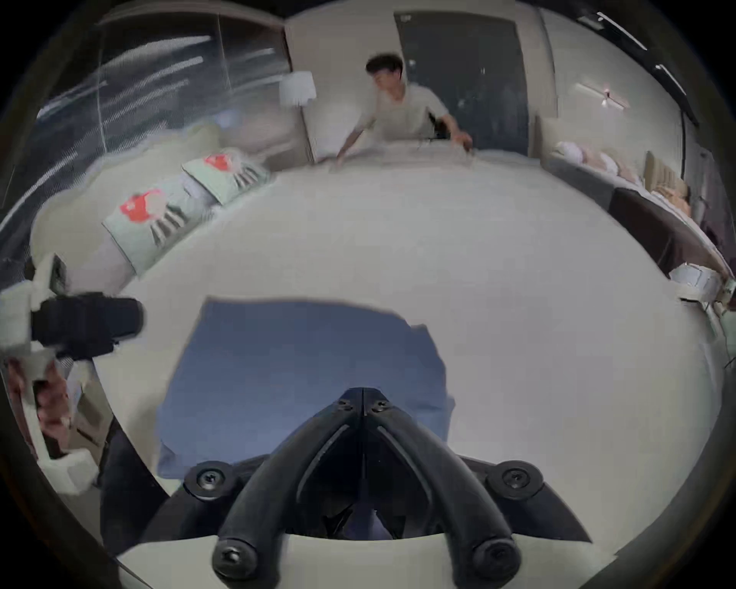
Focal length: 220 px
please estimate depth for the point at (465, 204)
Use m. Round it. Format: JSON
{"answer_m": 0.39}
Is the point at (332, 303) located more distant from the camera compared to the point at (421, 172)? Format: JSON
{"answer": false}
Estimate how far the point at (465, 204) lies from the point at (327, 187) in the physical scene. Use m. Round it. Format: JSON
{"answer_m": 0.44}
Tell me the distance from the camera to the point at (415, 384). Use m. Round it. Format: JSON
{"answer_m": 0.15}
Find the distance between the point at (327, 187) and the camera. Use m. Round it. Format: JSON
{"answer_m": 0.64}
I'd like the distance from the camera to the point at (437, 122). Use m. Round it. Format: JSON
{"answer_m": 1.10}
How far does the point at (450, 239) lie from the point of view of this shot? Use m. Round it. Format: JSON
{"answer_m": 0.30}
